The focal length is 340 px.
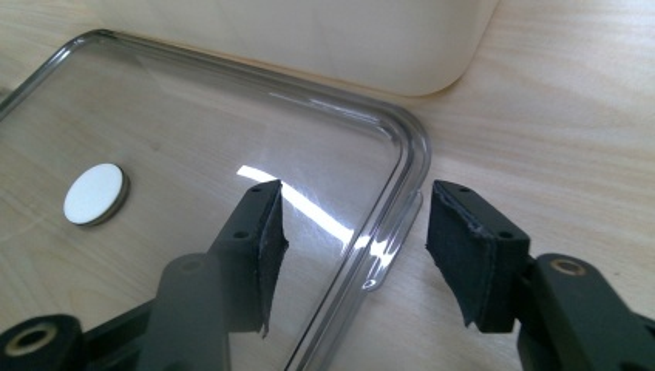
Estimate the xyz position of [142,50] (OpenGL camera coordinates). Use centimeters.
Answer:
(-13.2, 9.7, -23.9)

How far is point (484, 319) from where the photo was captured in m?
0.076

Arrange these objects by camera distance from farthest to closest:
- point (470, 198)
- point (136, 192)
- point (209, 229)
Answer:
point (136, 192), point (209, 229), point (470, 198)

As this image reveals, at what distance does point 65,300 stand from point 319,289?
0.402 feet

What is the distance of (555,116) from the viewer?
0.140m

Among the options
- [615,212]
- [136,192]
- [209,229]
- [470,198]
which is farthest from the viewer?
[136,192]

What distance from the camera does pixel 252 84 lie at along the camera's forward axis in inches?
7.61

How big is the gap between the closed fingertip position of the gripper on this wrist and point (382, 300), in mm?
38

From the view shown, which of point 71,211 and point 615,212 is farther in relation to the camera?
point 71,211

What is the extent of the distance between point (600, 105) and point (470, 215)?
0.348 feet

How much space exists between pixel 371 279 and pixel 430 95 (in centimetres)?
9.1

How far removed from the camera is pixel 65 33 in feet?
0.933

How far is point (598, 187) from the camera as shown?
0.123m

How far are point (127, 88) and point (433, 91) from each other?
19.5 centimetres

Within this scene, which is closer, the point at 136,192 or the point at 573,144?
the point at 573,144

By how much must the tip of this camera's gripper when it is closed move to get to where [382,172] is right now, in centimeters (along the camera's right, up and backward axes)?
(1.5, 1.2, -3.4)

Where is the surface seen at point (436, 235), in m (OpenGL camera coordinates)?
(0.031, -0.014, -0.096)

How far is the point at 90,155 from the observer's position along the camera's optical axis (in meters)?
0.200

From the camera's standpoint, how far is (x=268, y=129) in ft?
0.573

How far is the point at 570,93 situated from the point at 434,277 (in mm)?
101

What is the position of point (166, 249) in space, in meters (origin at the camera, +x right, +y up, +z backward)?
(-0.074, -0.030, -0.155)

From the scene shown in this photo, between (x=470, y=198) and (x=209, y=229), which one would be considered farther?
(x=209, y=229)

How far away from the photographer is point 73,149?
0.207 meters

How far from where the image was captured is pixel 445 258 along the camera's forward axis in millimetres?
91

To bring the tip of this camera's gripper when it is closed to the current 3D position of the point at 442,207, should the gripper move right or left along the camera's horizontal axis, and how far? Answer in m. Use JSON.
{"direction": "right", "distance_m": 0.022}

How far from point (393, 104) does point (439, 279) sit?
0.277 ft

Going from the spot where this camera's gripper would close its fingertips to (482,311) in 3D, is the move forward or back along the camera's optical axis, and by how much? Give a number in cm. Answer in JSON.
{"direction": "back", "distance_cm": 3.7}
